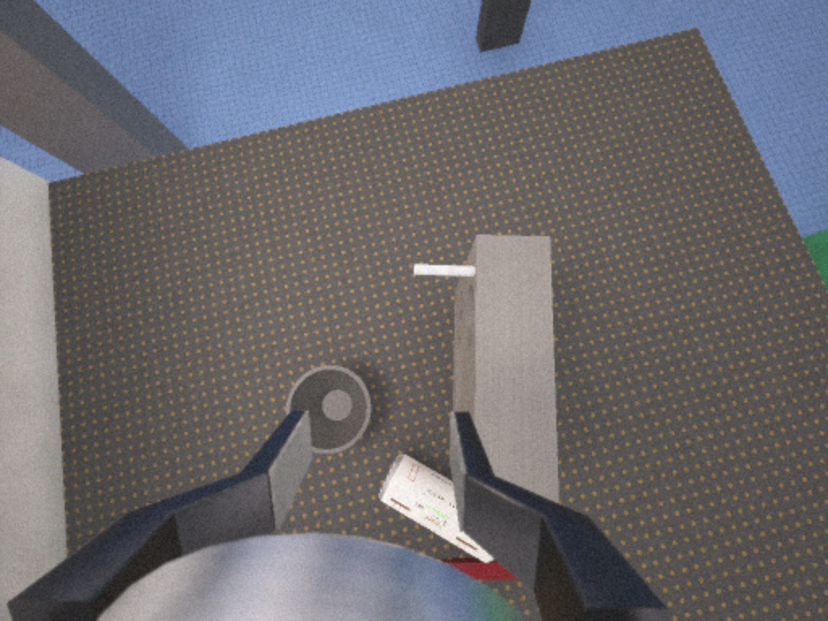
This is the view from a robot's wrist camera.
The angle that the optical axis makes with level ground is 79 degrees.
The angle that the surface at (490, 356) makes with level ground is 0 degrees.
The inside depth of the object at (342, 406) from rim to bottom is 1.6 inches.
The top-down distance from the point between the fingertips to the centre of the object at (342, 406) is 3.7 inches.
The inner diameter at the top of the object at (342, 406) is 3.4 inches.
